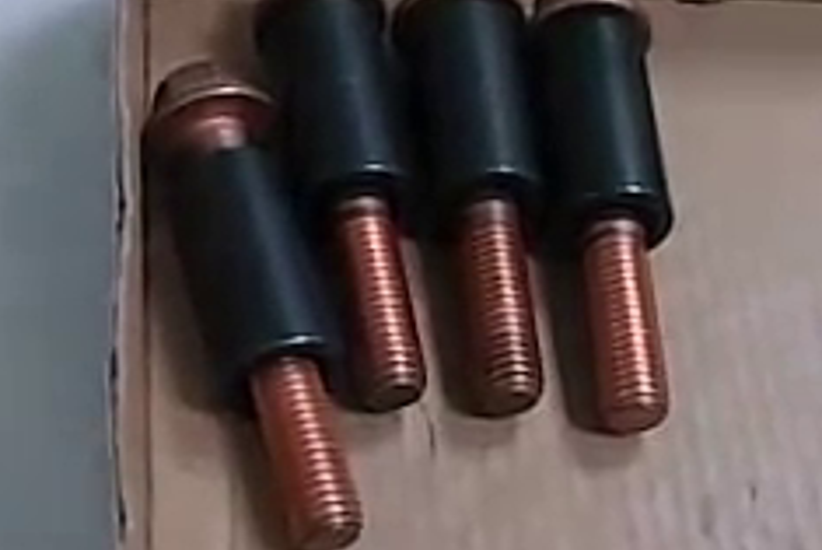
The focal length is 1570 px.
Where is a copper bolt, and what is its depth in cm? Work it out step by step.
Location: (491, 243)
Edge pixels: (482, 198), (512, 413)
Size in pixels = √((512 - 482)² + (413 - 198)²) = 217 px
Real size ≈ 3.2 cm
Depth = focal length · real size / size in pixels = 1570 · 3.2 / 217 = 23.2 cm
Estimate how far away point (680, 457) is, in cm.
22.0
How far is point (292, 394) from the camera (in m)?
0.206
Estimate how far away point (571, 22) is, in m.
0.235
